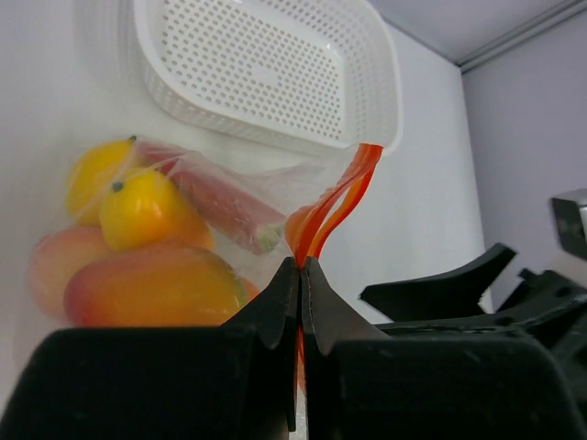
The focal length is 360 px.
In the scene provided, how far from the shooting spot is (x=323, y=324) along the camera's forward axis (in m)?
0.080

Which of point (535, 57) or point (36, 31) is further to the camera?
point (535, 57)

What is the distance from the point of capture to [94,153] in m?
0.306

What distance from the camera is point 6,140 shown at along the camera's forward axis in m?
0.301

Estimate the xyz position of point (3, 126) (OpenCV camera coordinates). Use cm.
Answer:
(-25.1, -8.0, 30.1)

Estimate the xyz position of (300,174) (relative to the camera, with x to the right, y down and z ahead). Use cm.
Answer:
(0.3, -5.9, 46.4)

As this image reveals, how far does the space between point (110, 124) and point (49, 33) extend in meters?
0.096

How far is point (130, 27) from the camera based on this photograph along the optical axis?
1.251 feet

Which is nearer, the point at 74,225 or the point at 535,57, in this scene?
the point at 74,225

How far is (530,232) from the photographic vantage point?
717 millimetres

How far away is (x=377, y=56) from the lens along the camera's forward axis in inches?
20.88

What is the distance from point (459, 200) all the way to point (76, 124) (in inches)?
26.16

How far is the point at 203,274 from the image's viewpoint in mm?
226

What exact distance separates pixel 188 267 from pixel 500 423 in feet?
0.715

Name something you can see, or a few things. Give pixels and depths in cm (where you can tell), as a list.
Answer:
- bag (215, 180)
- fake food (147, 284): 22.0 cm
- white basket (267, 73): 47.8 cm

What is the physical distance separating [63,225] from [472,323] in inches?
13.03

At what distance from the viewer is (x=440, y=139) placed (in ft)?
2.358
